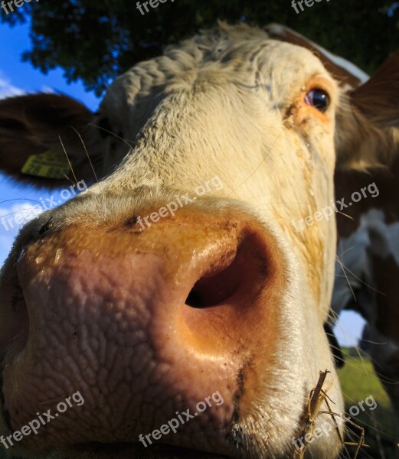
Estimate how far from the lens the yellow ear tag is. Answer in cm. 79.0
